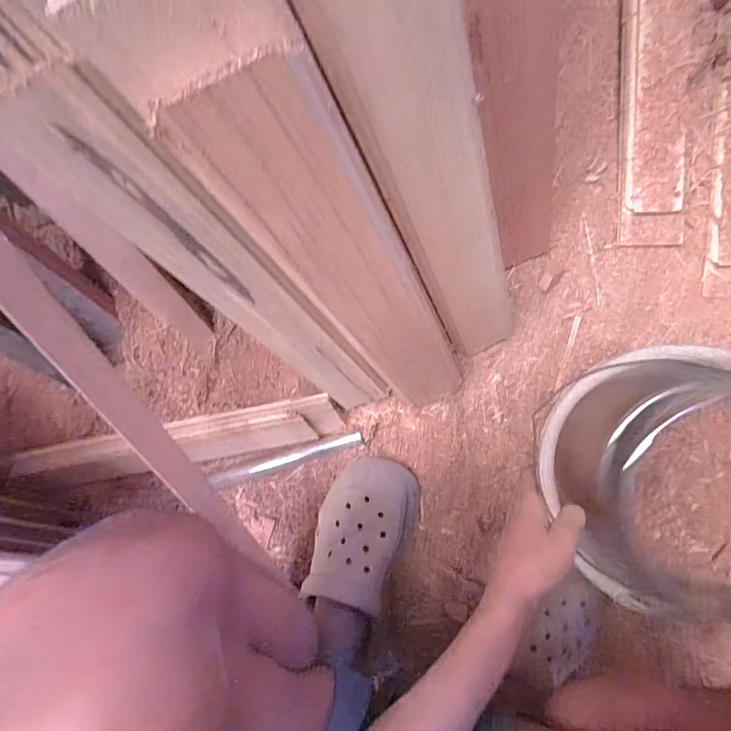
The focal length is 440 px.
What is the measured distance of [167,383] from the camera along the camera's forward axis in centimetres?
63.3

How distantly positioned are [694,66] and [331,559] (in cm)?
69.8

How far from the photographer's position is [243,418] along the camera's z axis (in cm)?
55.1

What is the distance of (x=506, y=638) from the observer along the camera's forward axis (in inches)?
13.33

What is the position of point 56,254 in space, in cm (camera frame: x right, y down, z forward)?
(-33.3, -11.9, 52.3)

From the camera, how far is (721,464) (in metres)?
0.33

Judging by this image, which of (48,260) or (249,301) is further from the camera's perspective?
(48,260)

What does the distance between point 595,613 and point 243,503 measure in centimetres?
46.1

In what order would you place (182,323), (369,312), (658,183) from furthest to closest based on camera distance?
(182,323), (658,183), (369,312)

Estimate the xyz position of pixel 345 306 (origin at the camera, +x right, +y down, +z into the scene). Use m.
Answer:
(-0.012, -0.042, 0.325)

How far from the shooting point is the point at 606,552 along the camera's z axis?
373 mm

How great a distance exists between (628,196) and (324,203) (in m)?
0.43

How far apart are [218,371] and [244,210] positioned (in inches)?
16.05

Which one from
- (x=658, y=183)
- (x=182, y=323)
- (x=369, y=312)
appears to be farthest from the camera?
(x=182, y=323)

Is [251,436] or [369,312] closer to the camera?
[369,312]

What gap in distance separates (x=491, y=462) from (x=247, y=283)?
358 mm

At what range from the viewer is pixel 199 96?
183 millimetres

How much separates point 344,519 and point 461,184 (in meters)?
0.39

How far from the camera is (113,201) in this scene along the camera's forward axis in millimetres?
274

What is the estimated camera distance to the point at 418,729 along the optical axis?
12.25 inches

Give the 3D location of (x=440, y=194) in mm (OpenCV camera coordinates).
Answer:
(52, -115, 299)

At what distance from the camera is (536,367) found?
526 millimetres
